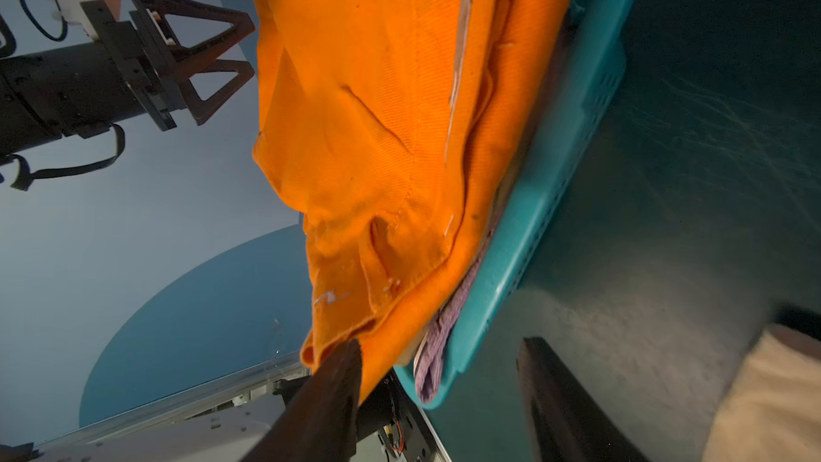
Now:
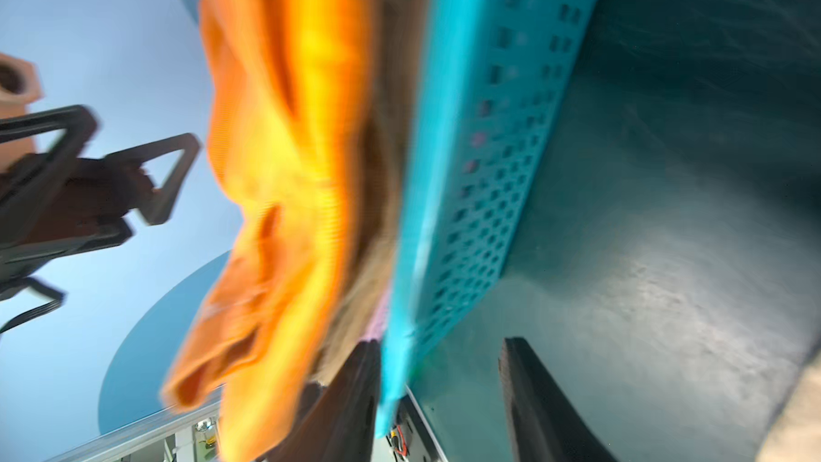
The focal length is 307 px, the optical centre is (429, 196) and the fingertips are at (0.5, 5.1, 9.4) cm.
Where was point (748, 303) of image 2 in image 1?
[709, 312]
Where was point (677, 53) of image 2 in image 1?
[672, 136]
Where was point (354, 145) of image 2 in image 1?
[493, 194]
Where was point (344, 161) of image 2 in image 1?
[488, 204]
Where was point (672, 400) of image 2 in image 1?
[656, 385]
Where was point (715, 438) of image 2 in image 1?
[685, 412]
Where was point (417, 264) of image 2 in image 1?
[508, 273]
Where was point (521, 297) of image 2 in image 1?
[537, 304]
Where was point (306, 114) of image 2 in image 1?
[473, 173]
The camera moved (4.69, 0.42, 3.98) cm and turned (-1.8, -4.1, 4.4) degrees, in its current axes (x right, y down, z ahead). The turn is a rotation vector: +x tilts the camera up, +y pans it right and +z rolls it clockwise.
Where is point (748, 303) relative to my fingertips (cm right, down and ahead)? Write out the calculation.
In image 1: (709, 312)
Lens distortion: small, but non-square pixels can throw off triangulation
Depth: about 10.7 cm
Right of the camera: about 11.2 cm
Down from the camera: about 3.5 cm
Offset = (right, down, depth) - fingertips = (11.2, 3.5, 10.7) - (0.5, 5.1, 9.4) = (10.7, -1.6, 1.3) cm
Between the fingers? no
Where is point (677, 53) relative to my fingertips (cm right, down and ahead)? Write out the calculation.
In image 1: (672, 136)
Lens distortion: small
With the camera's turn undone = (672, 136) rotated by (1.8, 4.1, -4.4) degrees = (706, 101)
Shift in y = 101 - 53 = 48 px
Pixels from centre = 101 - 196 = -95 px
Depth = (focal length * move down - pixels from centre * move ahead) / shift = (307 * 0.42 - (-95) * 3.98) / 48 = (128.94 - (-378.1)) / 48 = 507.04 / 48 = 10.6 cm
Right of the camera: about 8.6 cm
Down from the camera: about -4.6 cm
Offset = (right, down, depth) - fingertips = (8.6, -4.6, 10.6) - (0.5, 5.1, 9.4) = (8.1, -9.7, 1.2) cm
Between the fingers? no
